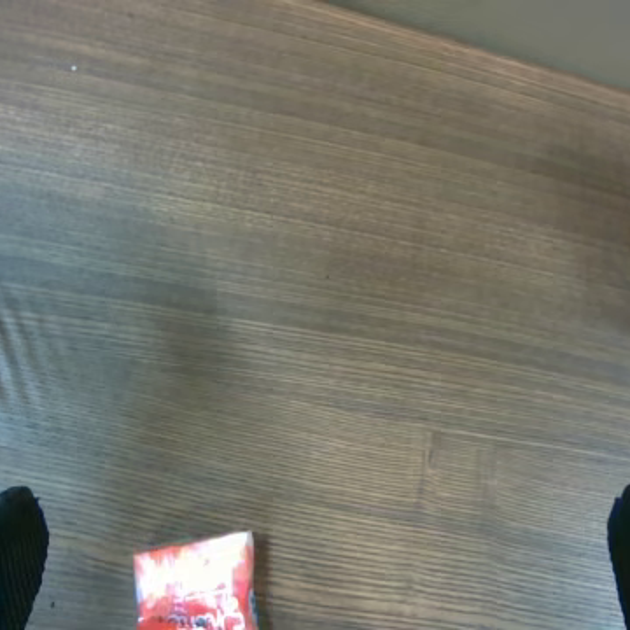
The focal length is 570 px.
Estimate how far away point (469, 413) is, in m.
0.320
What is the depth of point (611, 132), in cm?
40.8
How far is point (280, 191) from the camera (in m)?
0.347
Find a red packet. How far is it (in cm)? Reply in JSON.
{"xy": [195, 594], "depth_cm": 24.0}
